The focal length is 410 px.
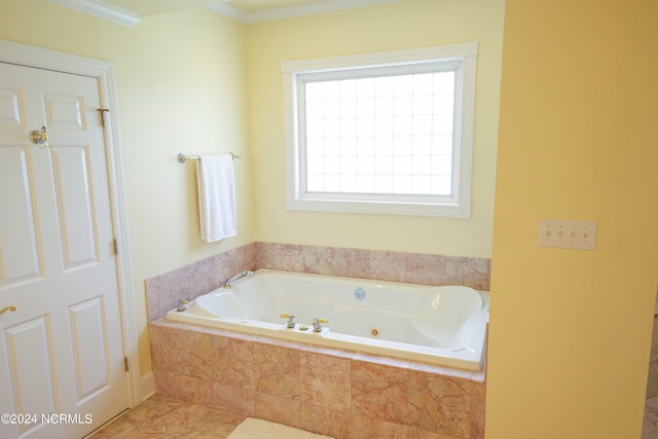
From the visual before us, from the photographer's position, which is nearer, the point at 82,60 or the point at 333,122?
the point at 82,60

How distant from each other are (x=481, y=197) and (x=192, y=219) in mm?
2077

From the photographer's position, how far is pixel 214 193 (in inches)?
119

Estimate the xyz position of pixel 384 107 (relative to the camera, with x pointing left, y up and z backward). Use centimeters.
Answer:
(-44, 90, -329)

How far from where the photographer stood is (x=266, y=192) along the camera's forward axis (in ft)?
11.9

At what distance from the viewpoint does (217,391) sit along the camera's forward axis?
8.16 ft

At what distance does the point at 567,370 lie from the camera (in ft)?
5.54

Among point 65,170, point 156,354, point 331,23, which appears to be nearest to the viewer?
point 65,170

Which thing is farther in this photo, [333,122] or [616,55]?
[333,122]

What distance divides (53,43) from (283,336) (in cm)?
190

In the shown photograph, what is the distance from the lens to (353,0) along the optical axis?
120 inches

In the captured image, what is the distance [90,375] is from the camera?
2.27m

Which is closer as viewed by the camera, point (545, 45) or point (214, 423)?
point (545, 45)

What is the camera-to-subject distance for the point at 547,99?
1.57m

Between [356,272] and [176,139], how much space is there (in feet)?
5.58

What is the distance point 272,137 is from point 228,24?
0.93 metres

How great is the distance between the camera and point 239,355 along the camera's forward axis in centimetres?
239

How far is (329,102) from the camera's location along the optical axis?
3.45m

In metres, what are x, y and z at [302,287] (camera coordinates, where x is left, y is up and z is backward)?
(0.22, -0.56, -3.40)

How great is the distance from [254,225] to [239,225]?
24 cm

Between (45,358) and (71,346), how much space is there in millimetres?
134

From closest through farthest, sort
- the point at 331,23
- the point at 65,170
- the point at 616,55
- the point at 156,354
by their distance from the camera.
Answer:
the point at 616,55 → the point at 65,170 → the point at 156,354 → the point at 331,23

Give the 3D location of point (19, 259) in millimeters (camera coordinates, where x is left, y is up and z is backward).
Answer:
(1441, -186, -1915)
